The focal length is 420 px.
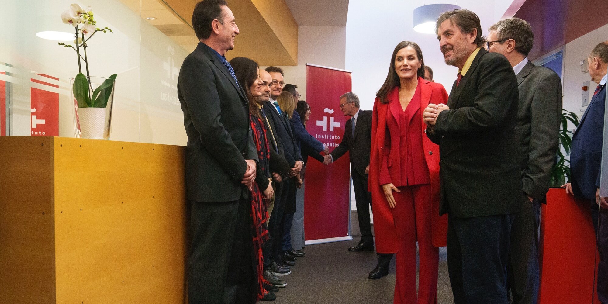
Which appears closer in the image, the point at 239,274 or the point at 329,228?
the point at 239,274

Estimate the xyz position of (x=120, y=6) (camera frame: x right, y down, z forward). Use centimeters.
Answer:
(-102, -81, 234)

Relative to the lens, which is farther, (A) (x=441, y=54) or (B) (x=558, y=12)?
(A) (x=441, y=54)

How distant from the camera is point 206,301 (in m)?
1.85

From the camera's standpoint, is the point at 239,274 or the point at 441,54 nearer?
the point at 239,274

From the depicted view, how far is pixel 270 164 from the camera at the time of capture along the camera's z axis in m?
3.08

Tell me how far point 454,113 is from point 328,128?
3413mm

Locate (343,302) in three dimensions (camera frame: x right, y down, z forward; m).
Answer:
(0.26, 1.02, 2.86)

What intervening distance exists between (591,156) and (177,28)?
2.80 m

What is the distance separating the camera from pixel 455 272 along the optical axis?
1.78 meters

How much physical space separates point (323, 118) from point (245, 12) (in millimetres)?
1573

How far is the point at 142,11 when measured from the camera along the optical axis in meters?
2.61

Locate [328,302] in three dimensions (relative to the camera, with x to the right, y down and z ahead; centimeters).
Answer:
(17, 102, 285)

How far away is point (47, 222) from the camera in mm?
1201

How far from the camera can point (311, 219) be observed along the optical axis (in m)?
5.02

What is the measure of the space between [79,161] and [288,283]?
237cm

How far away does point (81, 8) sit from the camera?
166cm

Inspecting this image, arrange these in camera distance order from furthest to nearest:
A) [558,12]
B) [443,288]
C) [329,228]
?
[329,228] > [558,12] > [443,288]

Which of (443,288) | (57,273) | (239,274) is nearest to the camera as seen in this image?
(57,273)

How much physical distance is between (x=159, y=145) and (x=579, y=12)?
4155mm

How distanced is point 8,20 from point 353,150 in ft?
11.8

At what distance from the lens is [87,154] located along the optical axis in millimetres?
1347

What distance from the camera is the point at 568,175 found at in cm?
273
